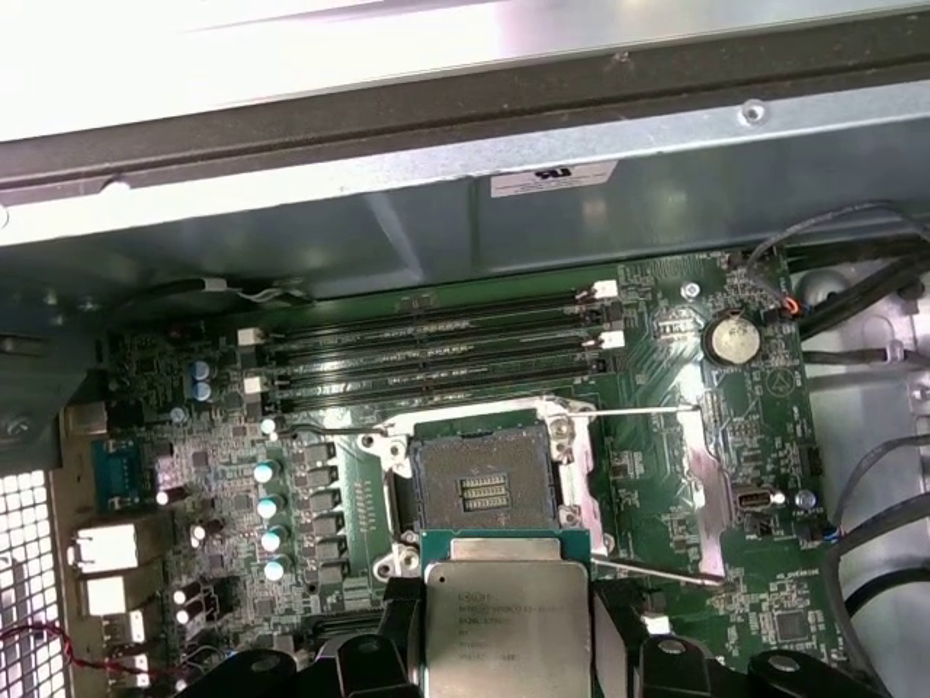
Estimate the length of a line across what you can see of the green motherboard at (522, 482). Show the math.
Actual size: about 27.7 cm
Endpoints: (174, 519), (817, 452)
Size in the image = sqrt((817 - 174)^2 + (519 - 452)^2) = 646 px
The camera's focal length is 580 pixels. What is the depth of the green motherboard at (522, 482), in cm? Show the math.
Depth = focal length * actual size / size in the image = 580 * 27.7 / 646 = 24.9 cm
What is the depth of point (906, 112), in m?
0.100
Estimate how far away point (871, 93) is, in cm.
10.0
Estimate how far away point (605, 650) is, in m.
0.126
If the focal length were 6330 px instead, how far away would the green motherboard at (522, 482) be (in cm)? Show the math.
Depth = focal length * actual size / size in the image = 6330 * 27.7 / 646 = 271.4 cm
